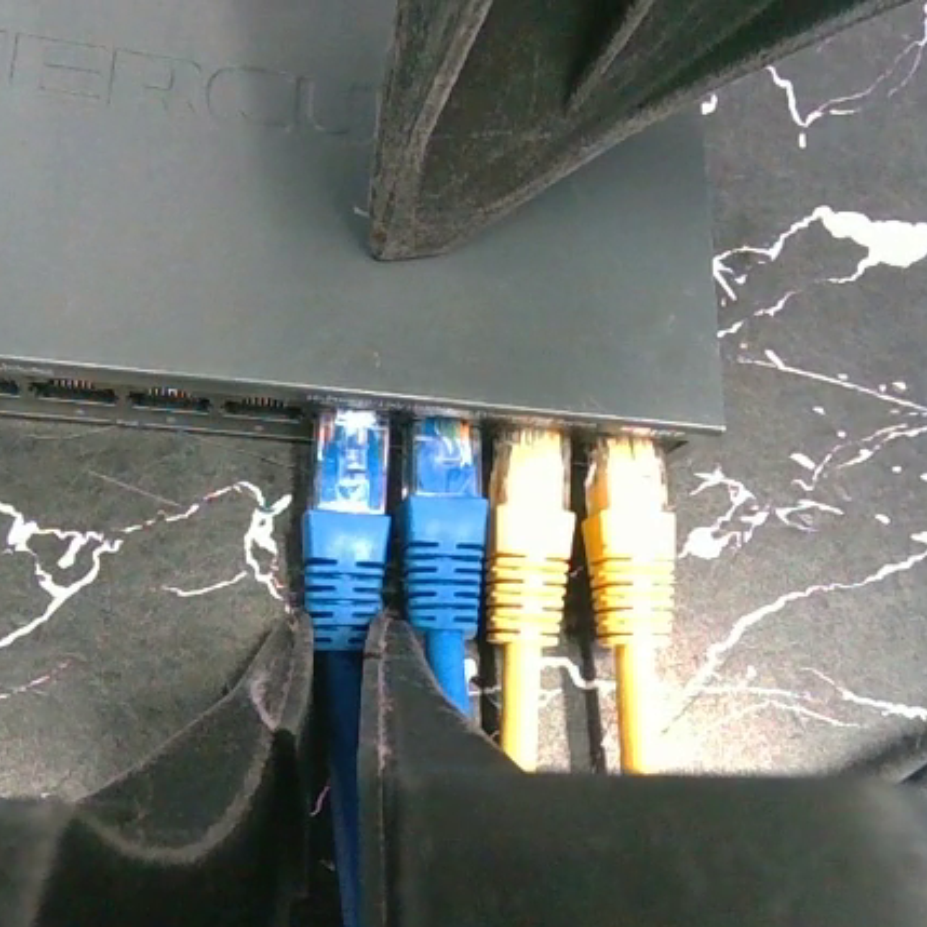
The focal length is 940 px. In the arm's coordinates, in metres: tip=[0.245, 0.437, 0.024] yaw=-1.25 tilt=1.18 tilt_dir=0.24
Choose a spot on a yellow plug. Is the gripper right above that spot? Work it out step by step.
Yellow plug: pixel (629, 528)
Going straight down, the gripper lands at: (338, 646)
Error right in the picture ~ 0.045 m
Error up in the picture ~ 0.017 m
Picture right, in the arm's axes = (cos(yaw), sin(yaw)) = (cos(-1.25), sin(-1.25)) = (0.315, -0.949)
Picture up, in the arm's axes = (-sin(yaw), cos(yaw)) = (0.949, 0.315)
Move = error right * picture right + error up * picture up = 0.045 * (0.315, -0.949) + 0.017 * (0.949, 0.315) = (0.030, -0.037) m
Goal = tip + move = (0.245, 0.437) + (0.030, -0.037) = (0.275, 0.400) m
Distance to move = sqrt(0.030**2 + (-0.037)**2) = 0.048 m
Lined up (within 0.02 m)? 0.048 >= 0.02, so no
